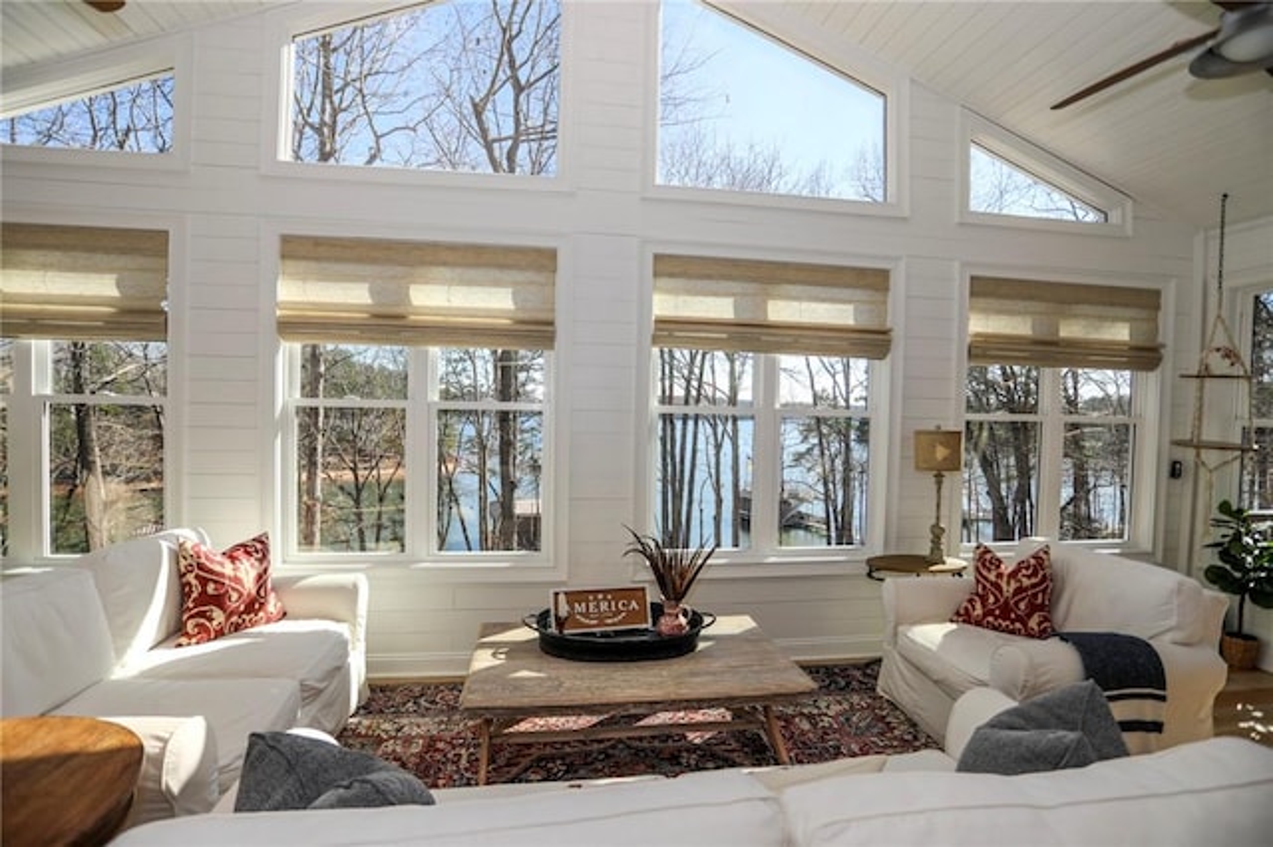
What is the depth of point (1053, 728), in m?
1.393
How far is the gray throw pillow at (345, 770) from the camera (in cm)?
121.0
